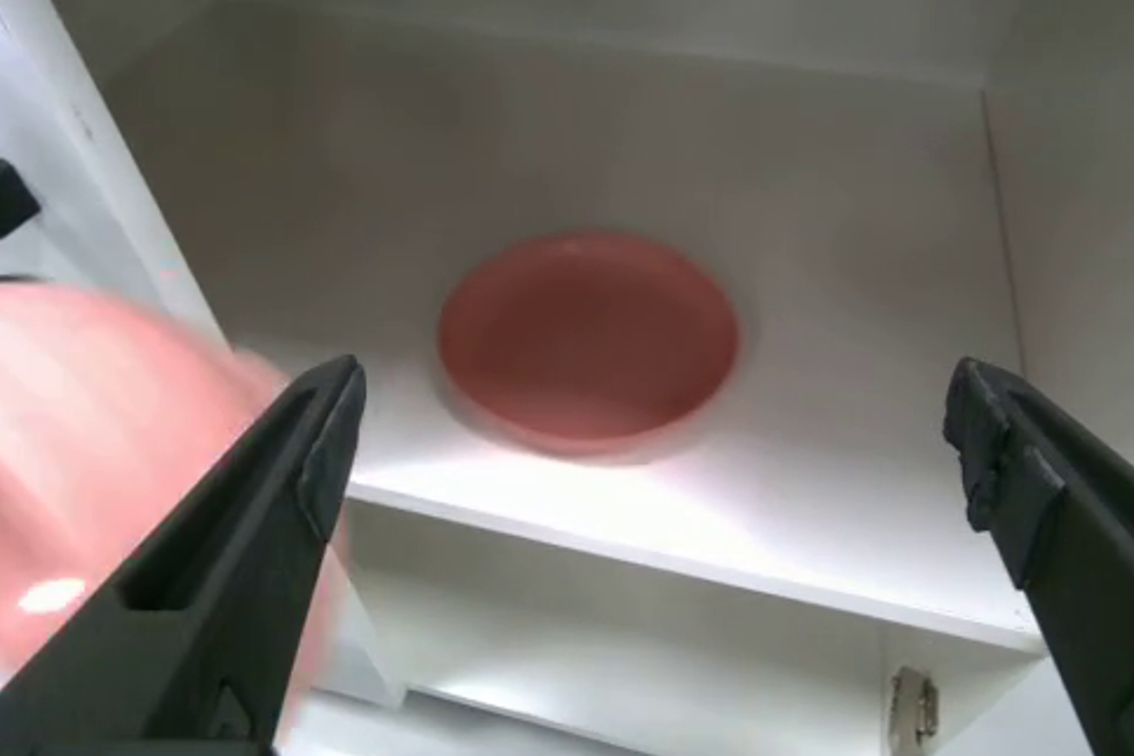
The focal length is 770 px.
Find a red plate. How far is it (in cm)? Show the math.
Location: (588, 325)
Endpoints: (471, 405), (701, 272)
Apparent size = sqrt((701 - 471)**2 + (405 - 272)**2) = 266 px
True size ~ 14.8 cm
Distance = focal length * true size / apparent size = 770 * 14.8 / 266 = 42.8 cm
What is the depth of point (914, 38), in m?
0.59
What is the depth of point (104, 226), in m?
0.24
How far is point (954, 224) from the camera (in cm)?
48.6
